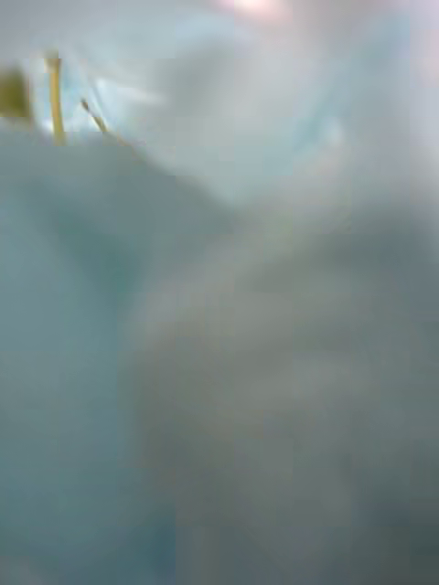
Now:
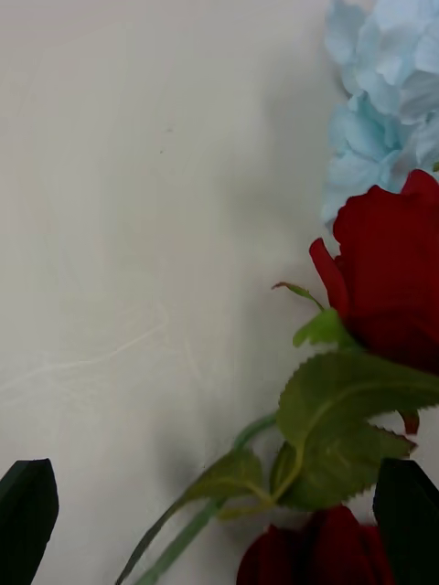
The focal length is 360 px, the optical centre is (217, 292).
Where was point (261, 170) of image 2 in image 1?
out of view
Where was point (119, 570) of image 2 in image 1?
out of view
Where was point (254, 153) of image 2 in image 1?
out of view
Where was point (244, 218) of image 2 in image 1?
out of view
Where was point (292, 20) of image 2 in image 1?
out of view
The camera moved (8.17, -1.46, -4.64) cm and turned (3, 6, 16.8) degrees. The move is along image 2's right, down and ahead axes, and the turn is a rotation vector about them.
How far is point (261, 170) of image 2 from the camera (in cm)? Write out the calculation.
In image 1: out of view, so can't triangulate
Estimated depth ≈ 18.2 cm
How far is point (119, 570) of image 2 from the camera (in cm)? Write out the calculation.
In image 1: out of view, so can't triangulate
Estimated depth ≈ 15.7 cm
